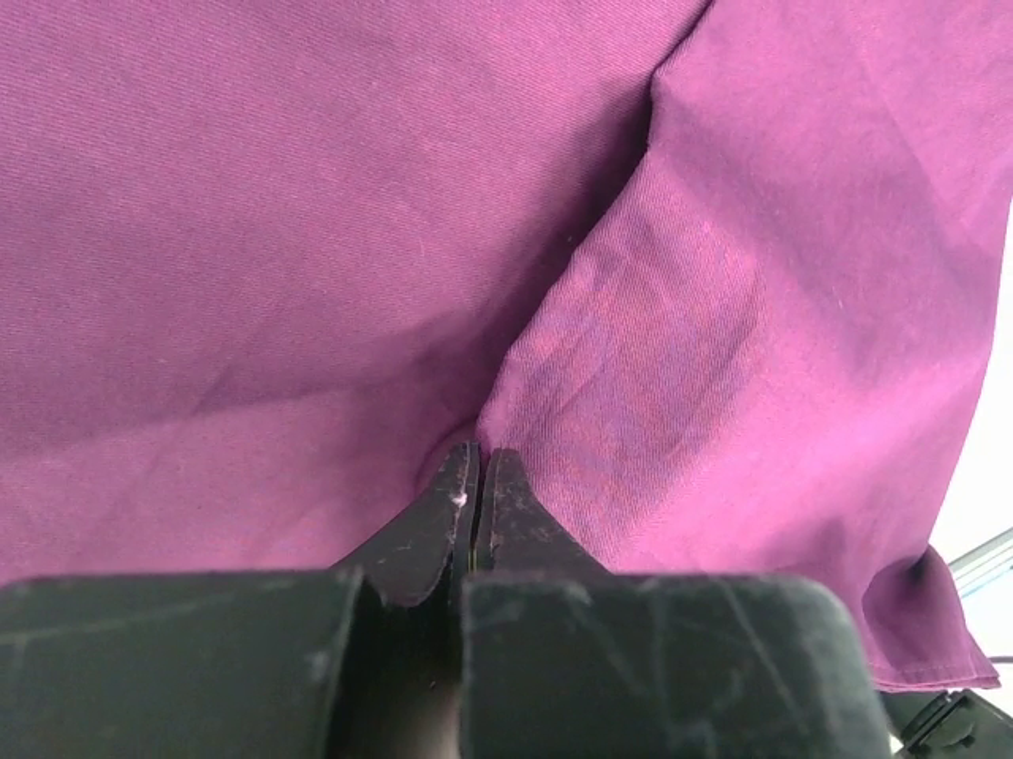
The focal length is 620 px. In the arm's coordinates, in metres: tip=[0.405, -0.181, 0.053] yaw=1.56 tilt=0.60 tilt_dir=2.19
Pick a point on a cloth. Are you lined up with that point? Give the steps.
Cloth: at (290, 220)
Going straight down, the gripper lands at: (431, 390)
Offset right in the picture ≈ -0.030 m
Offset up in the picture ≈ 0.054 m
Picture right, in the arm's axes = (cos(yaw), sin(yaw)) = (cos(1.56), sin(1.56)) = (0.011, 1.000)
Picture up, in the arm's axes = (-sin(yaw), cos(yaw)) = (-1.000, 0.011)
Move = offset right × picture right + offset up × picture up = -0.030 × (0.011, 1.000) + 0.054 × (-1.000, 0.011) = (-0.054, -0.029) m
Target = tip + move = (0.405, -0.181) + (-0.054, -0.029) = (0.351, -0.210) m
Distance to move = √((-0.054)² + (-0.029)²) = 0.061 m
Lined up (within 0.02 m)? 0.061 ≥ 0.02, so no
